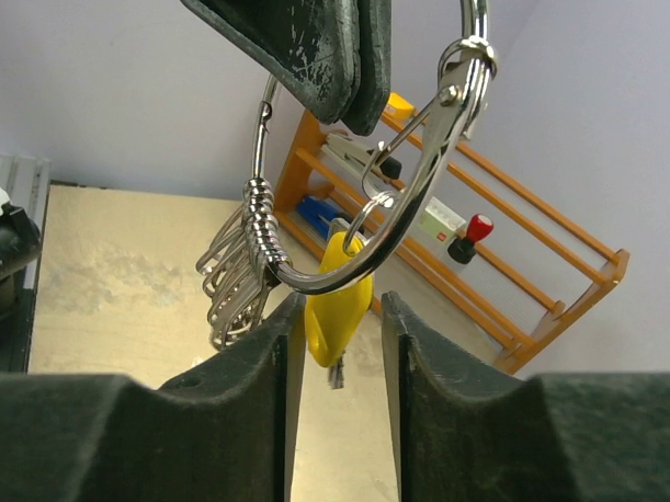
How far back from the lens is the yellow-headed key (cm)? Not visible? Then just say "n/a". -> approximately 13.5 centimeters
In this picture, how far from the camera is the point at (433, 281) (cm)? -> approximately 82.0 centimeters
